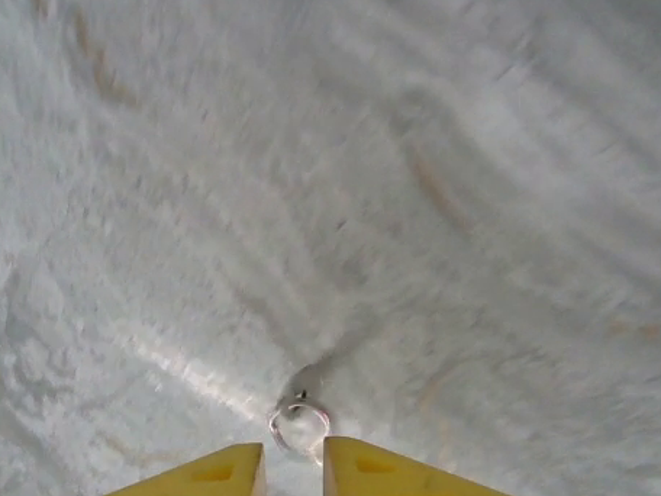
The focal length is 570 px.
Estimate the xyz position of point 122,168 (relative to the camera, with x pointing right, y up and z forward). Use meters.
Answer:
(-0.059, 0.022, 0.157)

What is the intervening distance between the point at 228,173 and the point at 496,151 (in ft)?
0.229

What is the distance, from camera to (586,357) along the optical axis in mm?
145

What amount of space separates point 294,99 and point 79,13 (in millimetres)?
68

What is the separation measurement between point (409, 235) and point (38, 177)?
108 mm

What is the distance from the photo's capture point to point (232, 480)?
0.075 metres

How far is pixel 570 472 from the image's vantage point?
14.7cm

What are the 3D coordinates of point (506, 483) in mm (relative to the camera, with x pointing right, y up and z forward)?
(46, -61, 149)

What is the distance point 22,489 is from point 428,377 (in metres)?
0.128

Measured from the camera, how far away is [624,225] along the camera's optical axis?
0.143 meters

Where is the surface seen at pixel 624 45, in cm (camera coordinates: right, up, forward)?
(7.0, 4.9, 14.1)

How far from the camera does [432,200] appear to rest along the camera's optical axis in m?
0.148

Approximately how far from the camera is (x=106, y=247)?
158 mm

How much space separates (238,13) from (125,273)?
78 millimetres

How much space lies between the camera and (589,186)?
14.3cm

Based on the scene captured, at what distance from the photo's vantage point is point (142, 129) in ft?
0.510

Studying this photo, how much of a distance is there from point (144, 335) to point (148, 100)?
0.066m

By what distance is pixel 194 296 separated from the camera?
15.6 centimetres
